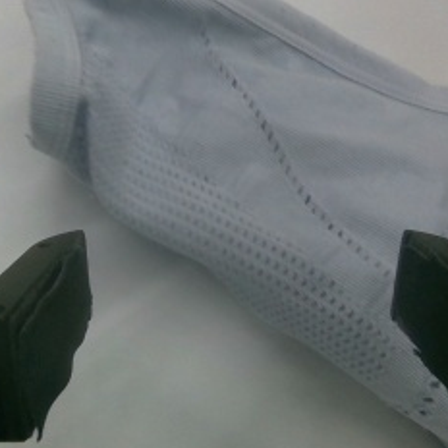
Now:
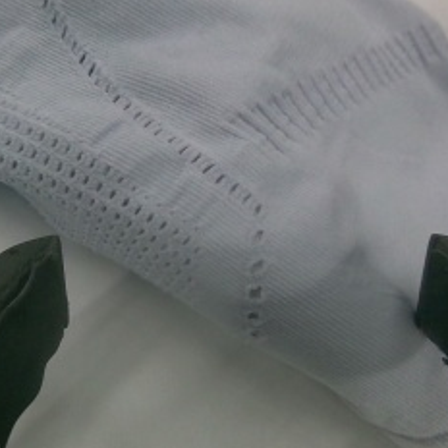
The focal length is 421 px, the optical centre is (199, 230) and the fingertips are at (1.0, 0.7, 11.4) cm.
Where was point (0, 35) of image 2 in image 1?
[242, 169]
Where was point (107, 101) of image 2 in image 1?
[323, 227]
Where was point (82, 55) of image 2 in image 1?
[299, 187]
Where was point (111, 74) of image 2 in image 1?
[324, 206]
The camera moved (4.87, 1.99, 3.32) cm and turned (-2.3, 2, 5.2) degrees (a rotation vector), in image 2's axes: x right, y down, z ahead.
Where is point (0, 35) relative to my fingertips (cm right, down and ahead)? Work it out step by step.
In image 1: (242, 169)
Lens distortion: small
With the camera's turn undone = (242, 169) rotated by (2.3, -2, -5.2) degrees = (221, 149)
Shift in x = 221 - 0 = 221 px
Pixels from centre = 221 - 199 = 22 px
Depth = (focal length × move right - pixels from centre × move ahead) / shift = (421 × 4.87 - 22 × 3.32) / 221 = (2050.27 - 73.04) / 221 = 1977.23 / 221 = 8.9 cm
Right of the camera = (x - centre x) × depth / focal length = (0 - 199) × 8.9 / 421 = -4.2 cm
Down from the camera = (y - centre y) × depth / focal length = (35 - 230) × 8.9 / 421 = -4.1 cm
From the fingertips = (right, down, depth) - fingertips = (-4.2, -4.1, 8.9) - (1.0, 0.7, 11.4) = (-5.2, -4.8, -2.5) cm
If I closed now, would that point be between the fingertips? no
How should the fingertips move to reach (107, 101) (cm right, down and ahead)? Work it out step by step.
In image 1: (323, 227)
Lens distortion: small
With the camera's turn undone = (323, 227) rotated by (2.3, -2, -5.2) degrees = (306, 200)
Shift in x = 306 - 107 = 199 px
Pixels from centre = 306 - 199 = 107 px
Depth = (focal length × move right - pixels from centre × move ahead) / shift = (421 × 4.87 - 107 × 3.32) / 199 = (2050.27 - 355.24) / 199 = 1695.03 / 199 = 8.5 cm
Right of the camera = (x - centre x) × depth / focal length = (107 - 199) × 8.5 / 421 = -1.9 cm
Down from the camera = (y - centre y) × depth / focal length = (101 - 230) × 8.5 / 421 = -2.6 cm
From the fingertips = (right, down, depth) - fingertips = (-1.9, -2.6, 8.5) - (1.0, 0.7, 11.4) = (-2.9, -3.3, -2.9) cm
If I closed now, would that point be between the fingertips? no
